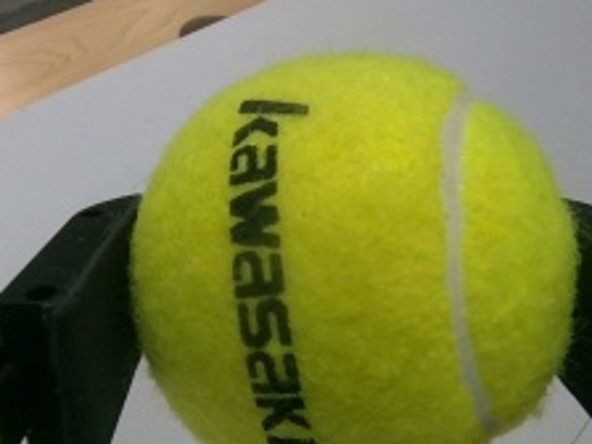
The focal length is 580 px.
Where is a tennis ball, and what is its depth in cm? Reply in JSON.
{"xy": [352, 260], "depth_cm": 7.1}
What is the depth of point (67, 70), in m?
0.358
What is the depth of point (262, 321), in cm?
7.5
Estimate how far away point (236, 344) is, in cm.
7.7
